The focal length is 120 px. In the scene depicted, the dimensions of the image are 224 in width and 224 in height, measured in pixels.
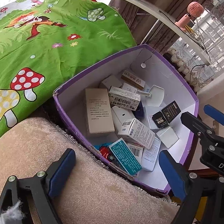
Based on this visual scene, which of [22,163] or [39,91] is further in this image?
[39,91]

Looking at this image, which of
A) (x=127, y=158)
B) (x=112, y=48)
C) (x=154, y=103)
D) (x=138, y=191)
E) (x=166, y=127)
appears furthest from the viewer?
(x=154, y=103)

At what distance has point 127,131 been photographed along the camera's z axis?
21.9 cm

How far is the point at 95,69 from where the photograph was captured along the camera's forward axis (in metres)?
0.20

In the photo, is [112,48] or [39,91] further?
[112,48]

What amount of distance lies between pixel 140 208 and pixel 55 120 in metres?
0.18

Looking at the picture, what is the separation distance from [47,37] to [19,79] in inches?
5.06

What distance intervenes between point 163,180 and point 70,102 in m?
0.24

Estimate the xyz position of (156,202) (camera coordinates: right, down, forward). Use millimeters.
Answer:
(47, 96, 90)

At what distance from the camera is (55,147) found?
0.10 m

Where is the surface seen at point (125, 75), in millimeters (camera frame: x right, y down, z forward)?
(42, -111, 345)

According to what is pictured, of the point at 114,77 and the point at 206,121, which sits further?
the point at 206,121

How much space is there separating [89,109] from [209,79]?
5.504 ft

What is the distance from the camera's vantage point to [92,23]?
0.808ft

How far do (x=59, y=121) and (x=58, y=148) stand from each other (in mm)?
89

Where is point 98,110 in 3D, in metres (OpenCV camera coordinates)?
(-0.027, -0.003, 0.227)

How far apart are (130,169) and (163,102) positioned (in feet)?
0.93

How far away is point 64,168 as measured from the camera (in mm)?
79

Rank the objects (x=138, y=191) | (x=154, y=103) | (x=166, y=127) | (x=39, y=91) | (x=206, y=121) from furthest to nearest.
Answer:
(x=206, y=121), (x=154, y=103), (x=166, y=127), (x=39, y=91), (x=138, y=191)

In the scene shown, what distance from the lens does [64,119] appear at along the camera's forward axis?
152mm

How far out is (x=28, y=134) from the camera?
0.10 m

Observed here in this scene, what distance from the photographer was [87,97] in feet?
0.75

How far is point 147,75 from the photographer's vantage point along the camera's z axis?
14.50 inches
